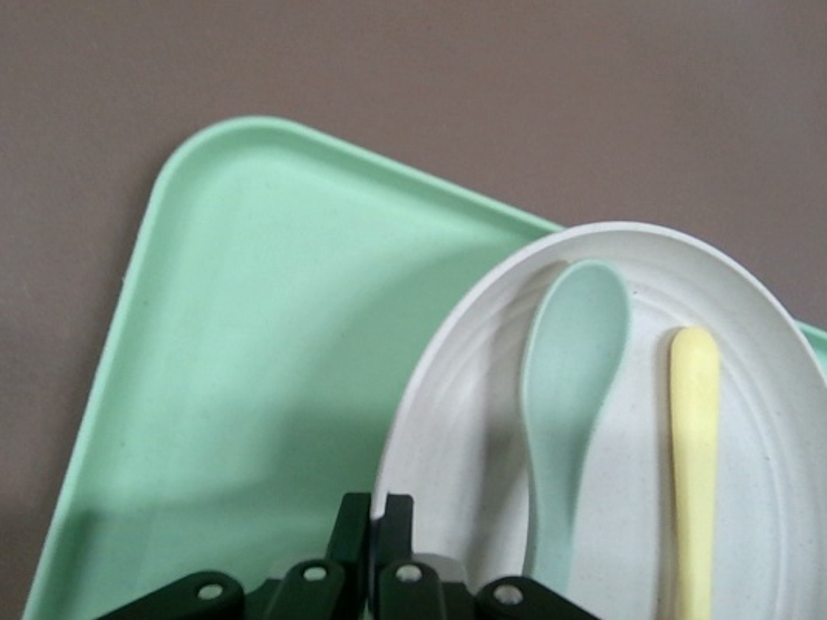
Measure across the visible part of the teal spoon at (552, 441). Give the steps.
Real span ≈ 8.4 cm
Endpoints: (527, 544), (597, 261)
Span in pixels = √((597 − 527)² + (544 − 261)²) = 292 px
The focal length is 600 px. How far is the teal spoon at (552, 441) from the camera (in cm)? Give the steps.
Depth = focal length × real span ÷ span in pixels = 600 × 8.4 ÷ 292 = 17.3 cm
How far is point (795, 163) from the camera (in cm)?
28.9
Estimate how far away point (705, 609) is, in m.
0.19
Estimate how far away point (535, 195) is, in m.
0.23
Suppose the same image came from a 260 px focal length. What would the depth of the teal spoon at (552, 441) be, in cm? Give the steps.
Depth = focal length × real span ÷ span in pixels = 260 × 8.4 ÷ 292 = 7.5 cm
